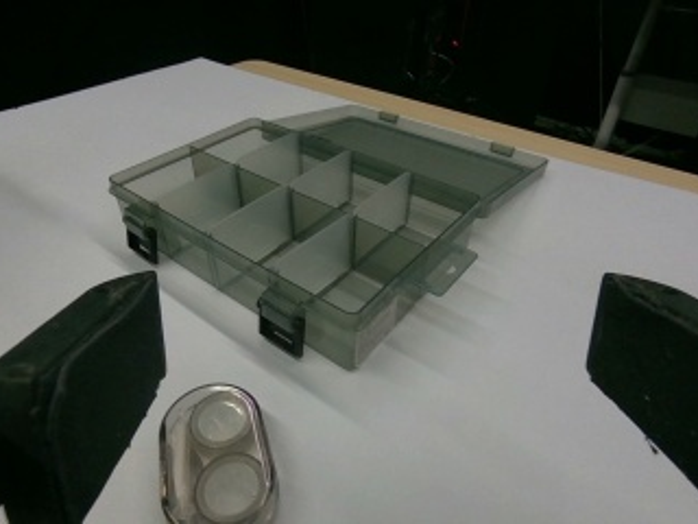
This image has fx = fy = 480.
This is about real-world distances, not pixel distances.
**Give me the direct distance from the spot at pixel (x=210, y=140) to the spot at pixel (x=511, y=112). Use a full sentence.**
Taking depth into account, the spot at pixel (x=210, y=140) and the spot at pixel (x=511, y=112) are 1224 mm apart.

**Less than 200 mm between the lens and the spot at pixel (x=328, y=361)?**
No.

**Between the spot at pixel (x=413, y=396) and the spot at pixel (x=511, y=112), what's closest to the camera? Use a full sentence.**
Out of the spot at pixel (x=413, y=396) and the spot at pixel (x=511, y=112), closest to the camera is the spot at pixel (x=413, y=396).

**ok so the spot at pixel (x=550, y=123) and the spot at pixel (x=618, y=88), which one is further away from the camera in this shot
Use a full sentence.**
Measured from the camera, the farther of the spot at pixel (x=550, y=123) and the spot at pixel (x=618, y=88) is the spot at pixel (x=550, y=123).

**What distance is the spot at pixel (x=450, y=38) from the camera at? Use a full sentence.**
Relative to the camera, the spot at pixel (x=450, y=38) sits at a depth of 1357 mm.

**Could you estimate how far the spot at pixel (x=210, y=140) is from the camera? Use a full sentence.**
The scene depth at the spot at pixel (x=210, y=140) is 345 mm.

